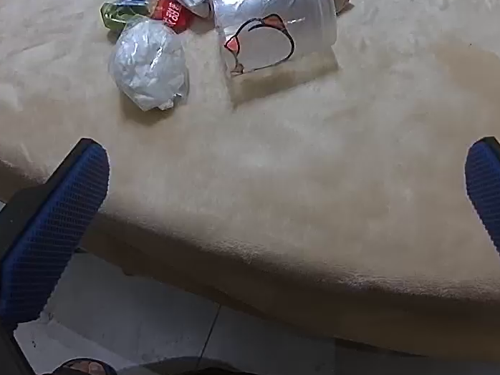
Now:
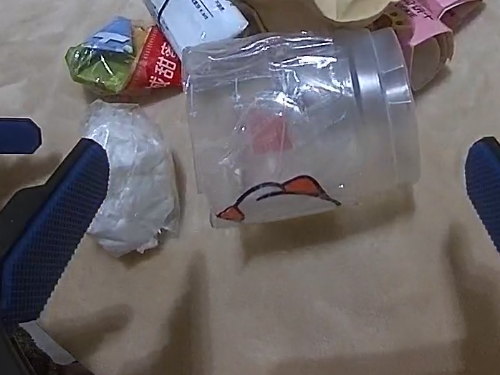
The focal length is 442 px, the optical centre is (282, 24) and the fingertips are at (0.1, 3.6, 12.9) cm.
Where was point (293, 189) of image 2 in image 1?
[268, 23]
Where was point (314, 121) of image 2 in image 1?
out of view
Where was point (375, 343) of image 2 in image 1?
[326, 141]
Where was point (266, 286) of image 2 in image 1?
[249, 120]
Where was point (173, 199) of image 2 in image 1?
[184, 77]
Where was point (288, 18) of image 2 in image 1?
out of view
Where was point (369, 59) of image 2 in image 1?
out of view
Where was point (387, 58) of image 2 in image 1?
out of view
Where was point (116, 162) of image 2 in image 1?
[152, 42]
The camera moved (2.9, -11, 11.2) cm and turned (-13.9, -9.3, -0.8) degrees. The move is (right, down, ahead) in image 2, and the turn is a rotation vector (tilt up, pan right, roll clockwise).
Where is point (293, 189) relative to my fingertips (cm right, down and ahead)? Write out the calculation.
In image 1: (268, 23)
Lens distortion: small
Without the rotation = (268, 23) rotated by (13.9, 9.3, 0.8) degrees = (342, -87)
Disparity in y = -87 - 189 = -276 px
Pixels from centre = -87 - 24 = -111 px
Depth = (focal length × move down - pixels from centre × move ahead) / disparity = (442 × (-11) - (-111) × 11.2) / (-276) = (-4862 - (-1243.2)) / (-276) = -3618.8 / (-276) = 13.1 cm
Right of the camera ≈ 0.3 cm
Down from the camera ≈ 5.2 cm
From the fingertips = (right, down, depth) - fingertips = (0.3, 5.2, 13.1) - (0.1, 3.6, 12.9) = (0.2, 1.6, 0.2) cm
If I closed now, would that point be between the fingertips? maybe
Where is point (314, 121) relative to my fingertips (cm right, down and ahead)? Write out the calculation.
In image 1: out of view, so can't triangulate
Depth ≈ 12.9 cm
Right of the camera = (x - centre x) × depth / focal length = (314 - 282) × 12.9 / 442 = 0.9 cm
Down from the camera = (y - centre y) × depth / focal length = (121 - 24) × 12.9 / 442 = 2.8 cm
From the fingertips = (right, down, depth) - fingertips = (0.9, 2.8, 12.9) - (0.1, 3.6, 12.9) = (0.8, -0.8, 0.0) cm
If I closed now, would that point be between the fingertips? yes
